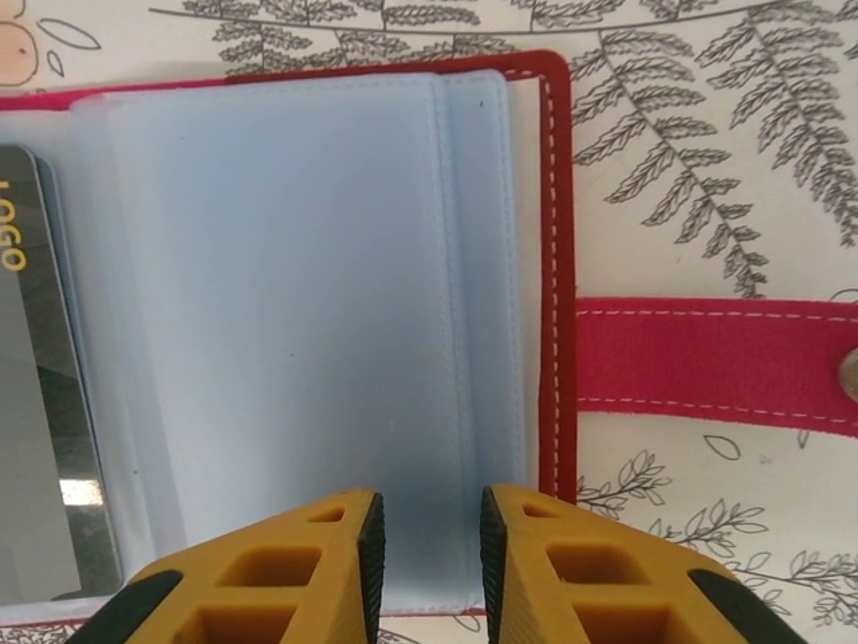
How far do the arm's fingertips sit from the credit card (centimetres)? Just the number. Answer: 7.4
